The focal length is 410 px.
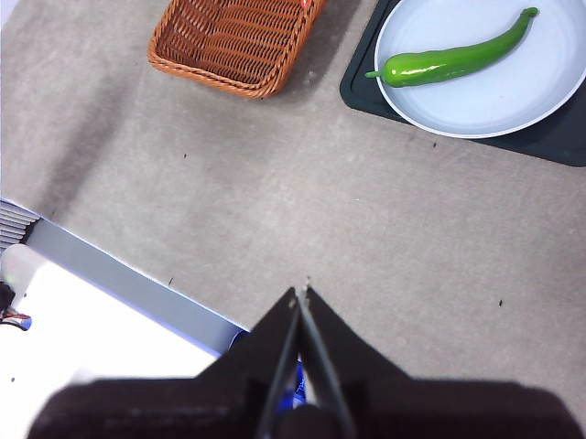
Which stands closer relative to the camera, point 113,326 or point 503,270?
point 503,270

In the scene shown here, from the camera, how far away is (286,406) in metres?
0.10

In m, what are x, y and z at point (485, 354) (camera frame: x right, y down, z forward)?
(0.161, 0.118, 0.359)

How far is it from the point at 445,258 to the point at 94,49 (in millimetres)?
583

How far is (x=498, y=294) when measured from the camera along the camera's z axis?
36.9 cm

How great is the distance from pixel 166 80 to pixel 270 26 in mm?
161

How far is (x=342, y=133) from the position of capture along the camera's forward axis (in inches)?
18.04

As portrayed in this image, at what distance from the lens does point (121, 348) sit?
488 millimetres

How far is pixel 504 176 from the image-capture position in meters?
0.39

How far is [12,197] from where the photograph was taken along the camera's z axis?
1.972 feet

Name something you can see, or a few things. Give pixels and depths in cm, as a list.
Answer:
- brown wicker basket (231, 41): 53.1 cm
- pale blue plate (513, 104): 39.9 cm

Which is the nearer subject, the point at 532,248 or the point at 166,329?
the point at 532,248

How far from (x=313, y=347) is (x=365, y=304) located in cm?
31.4

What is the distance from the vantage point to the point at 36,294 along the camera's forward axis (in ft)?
1.81

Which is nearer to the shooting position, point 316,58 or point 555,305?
point 555,305

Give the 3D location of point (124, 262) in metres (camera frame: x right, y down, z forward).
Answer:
(-0.215, 0.055, 0.507)

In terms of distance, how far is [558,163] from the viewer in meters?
0.38

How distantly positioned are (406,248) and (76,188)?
44.4 cm
